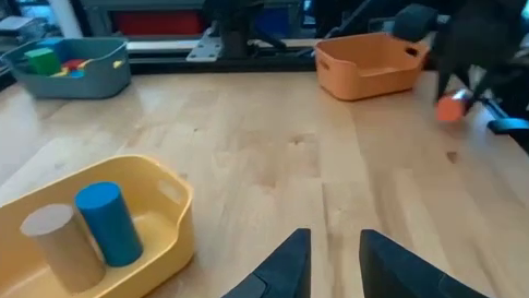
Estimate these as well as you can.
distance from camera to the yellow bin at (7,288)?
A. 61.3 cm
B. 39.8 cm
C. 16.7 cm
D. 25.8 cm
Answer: D
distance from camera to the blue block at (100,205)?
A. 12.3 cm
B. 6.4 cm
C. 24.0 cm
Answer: C
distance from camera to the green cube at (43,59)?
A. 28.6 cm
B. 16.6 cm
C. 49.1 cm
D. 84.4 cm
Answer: C
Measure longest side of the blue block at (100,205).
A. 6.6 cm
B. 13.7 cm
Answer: A
